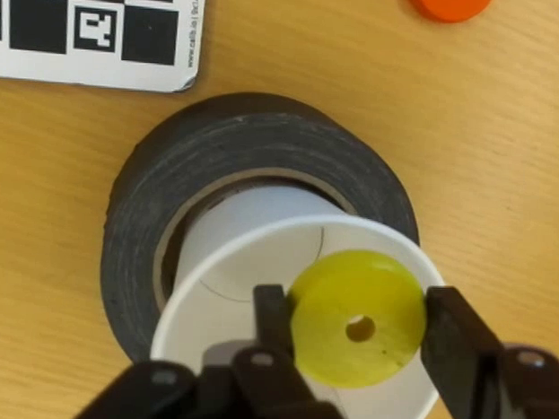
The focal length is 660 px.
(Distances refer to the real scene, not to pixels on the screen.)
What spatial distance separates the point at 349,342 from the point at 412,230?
0.284 feet

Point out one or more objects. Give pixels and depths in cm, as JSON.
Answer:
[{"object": "white cup", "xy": [246, 222], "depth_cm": 19.0}, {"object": "yellow disc", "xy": [353, 280], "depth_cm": 16.5}]

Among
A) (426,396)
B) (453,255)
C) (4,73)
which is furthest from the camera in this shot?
(453,255)

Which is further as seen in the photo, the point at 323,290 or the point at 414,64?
the point at 414,64

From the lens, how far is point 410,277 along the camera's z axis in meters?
0.166

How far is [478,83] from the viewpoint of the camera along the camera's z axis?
285mm

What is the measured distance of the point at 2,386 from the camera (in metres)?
0.289

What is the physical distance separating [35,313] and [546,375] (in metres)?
0.223

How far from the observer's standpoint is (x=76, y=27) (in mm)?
238

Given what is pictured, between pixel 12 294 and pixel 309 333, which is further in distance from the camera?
pixel 12 294

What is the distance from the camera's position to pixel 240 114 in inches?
8.84

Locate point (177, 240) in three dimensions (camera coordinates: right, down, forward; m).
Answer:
(-0.037, 0.011, 0.235)

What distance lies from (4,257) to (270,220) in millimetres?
146

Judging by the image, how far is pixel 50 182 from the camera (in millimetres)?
264

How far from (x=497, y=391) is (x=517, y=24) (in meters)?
0.199

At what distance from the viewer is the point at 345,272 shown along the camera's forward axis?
0.538ft

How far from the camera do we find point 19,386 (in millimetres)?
291

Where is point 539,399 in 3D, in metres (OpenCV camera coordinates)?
(0.043, 0.032, 0.111)
